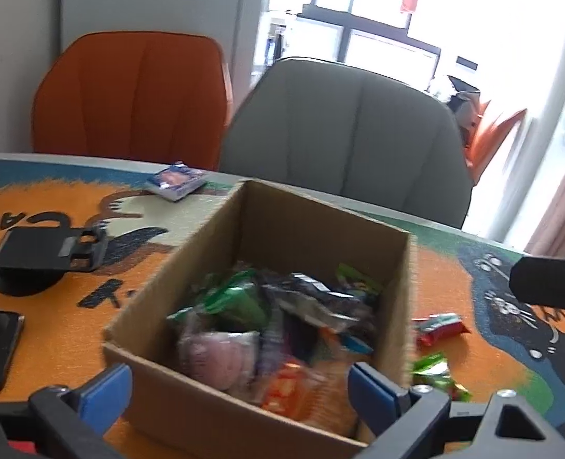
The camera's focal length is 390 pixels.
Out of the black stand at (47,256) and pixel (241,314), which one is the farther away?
black stand at (47,256)
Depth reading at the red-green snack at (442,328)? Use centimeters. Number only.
34.7
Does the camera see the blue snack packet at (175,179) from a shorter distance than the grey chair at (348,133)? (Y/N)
Y
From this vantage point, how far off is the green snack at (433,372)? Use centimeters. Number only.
29.0
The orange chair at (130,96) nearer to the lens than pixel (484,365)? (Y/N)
N
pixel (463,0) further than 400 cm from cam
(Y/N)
N
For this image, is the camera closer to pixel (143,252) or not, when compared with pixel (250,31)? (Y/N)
Y
